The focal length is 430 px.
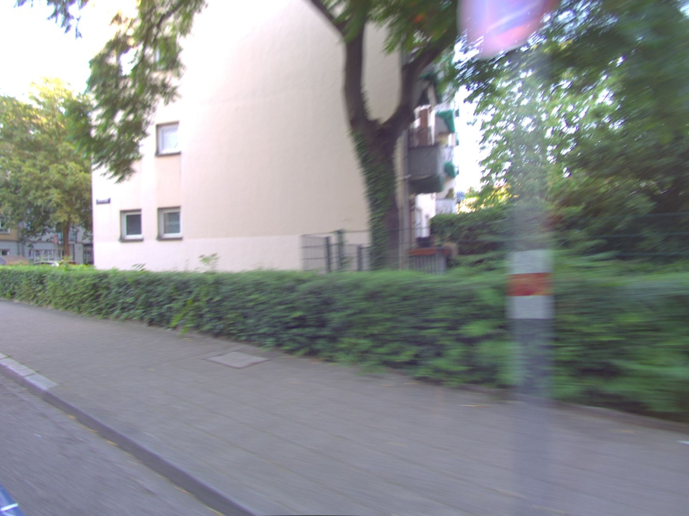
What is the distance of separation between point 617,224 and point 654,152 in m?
2.43

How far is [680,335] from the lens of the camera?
139 inches

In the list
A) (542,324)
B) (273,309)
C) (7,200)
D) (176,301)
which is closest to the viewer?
(542,324)

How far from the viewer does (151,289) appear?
822 centimetres

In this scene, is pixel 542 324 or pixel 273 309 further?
pixel 273 309

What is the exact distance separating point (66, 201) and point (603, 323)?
92.5ft

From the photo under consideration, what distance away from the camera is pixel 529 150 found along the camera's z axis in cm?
199

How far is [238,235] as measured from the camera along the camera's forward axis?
1321cm

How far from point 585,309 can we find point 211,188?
1183cm

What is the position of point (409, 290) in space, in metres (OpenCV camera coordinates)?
(0.71, 0.35, 4.84)

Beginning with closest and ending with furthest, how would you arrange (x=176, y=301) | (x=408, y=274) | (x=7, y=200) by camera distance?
1. (x=408, y=274)
2. (x=176, y=301)
3. (x=7, y=200)

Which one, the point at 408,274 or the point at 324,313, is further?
the point at 324,313

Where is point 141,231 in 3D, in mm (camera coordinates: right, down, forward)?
(-6983, -866, 14289)

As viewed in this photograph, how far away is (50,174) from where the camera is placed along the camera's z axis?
88.3ft

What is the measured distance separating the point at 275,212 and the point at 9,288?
33.8 ft

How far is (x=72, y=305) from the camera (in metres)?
10.8

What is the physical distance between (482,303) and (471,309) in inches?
4.5

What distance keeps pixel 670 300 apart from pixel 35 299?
15684mm

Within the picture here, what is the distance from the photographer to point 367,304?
16.6 feet

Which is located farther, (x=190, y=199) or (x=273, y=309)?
(x=190, y=199)

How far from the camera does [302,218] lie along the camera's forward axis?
12653 mm

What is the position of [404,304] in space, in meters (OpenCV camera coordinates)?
(0.65, 0.49, 4.78)

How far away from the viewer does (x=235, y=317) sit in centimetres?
650
